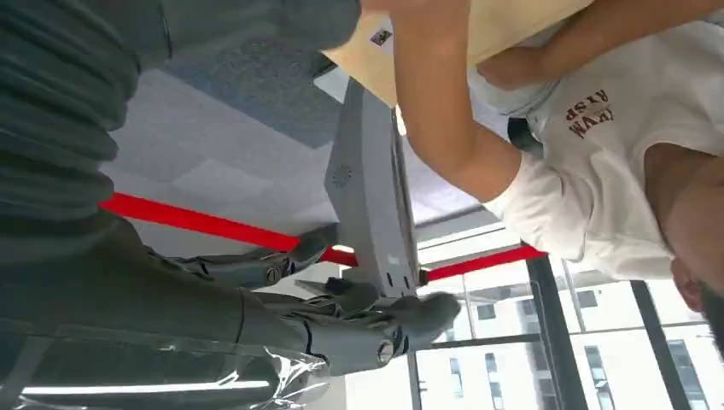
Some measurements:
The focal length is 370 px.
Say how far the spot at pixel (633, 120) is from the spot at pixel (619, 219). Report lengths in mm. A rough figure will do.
161
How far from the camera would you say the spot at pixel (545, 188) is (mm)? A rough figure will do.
581
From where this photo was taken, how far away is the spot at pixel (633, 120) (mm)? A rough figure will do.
582
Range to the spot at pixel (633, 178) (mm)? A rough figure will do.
565
